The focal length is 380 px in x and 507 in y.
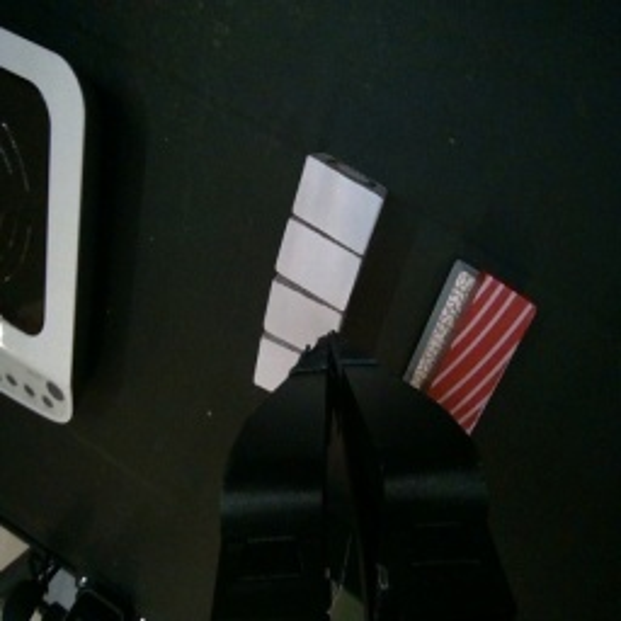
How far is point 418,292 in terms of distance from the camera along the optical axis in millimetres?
215

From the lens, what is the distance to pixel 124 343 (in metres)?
0.277

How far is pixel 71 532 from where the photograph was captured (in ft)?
1.099

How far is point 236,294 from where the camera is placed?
0.245 meters

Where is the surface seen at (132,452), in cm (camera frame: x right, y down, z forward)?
(-14.1, 8.4, 29.6)

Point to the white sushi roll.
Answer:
(316,268)

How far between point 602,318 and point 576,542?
0.333 ft

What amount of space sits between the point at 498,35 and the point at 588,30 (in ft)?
0.122

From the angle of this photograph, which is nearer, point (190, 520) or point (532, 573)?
point (532, 573)

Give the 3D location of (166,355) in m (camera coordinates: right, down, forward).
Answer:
(-0.104, 0.025, 0.269)

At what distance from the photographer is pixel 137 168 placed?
0.245m

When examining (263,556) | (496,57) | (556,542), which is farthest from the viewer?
(556,542)

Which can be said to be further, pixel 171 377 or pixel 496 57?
pixel 171 377

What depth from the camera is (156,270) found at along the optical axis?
10.13 inches

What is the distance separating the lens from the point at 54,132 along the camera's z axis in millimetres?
212

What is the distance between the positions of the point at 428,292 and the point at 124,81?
20.9 cm

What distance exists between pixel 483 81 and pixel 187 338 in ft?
0.691

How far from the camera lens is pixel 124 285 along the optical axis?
26.6cm
